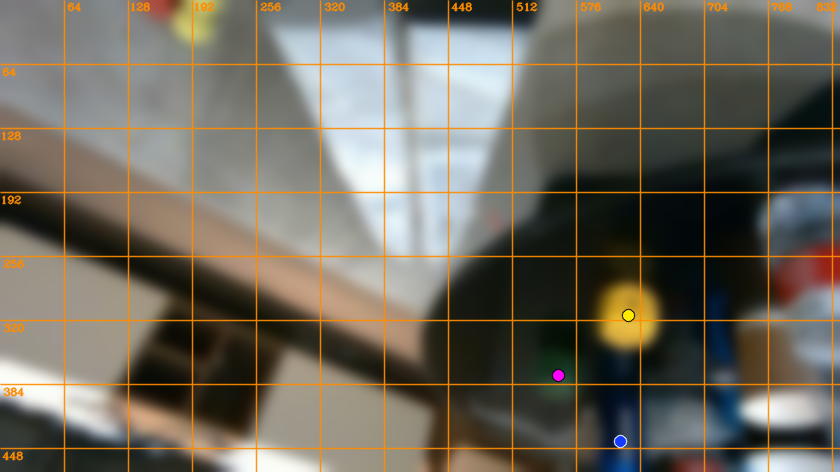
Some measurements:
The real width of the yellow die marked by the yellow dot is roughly six centimetres.
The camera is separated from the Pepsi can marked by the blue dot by sixty-eight centimetres.
